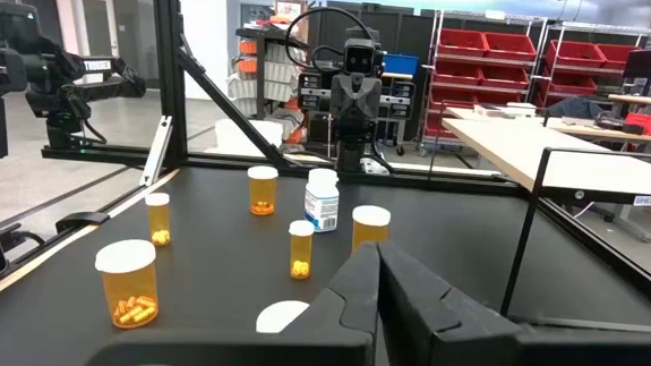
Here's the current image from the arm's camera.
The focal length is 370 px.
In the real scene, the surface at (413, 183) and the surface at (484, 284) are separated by 0.34 m, point to point.
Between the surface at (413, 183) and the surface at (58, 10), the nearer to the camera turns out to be the surface at (413, 183).
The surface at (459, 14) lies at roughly 4.24 m from the camera.
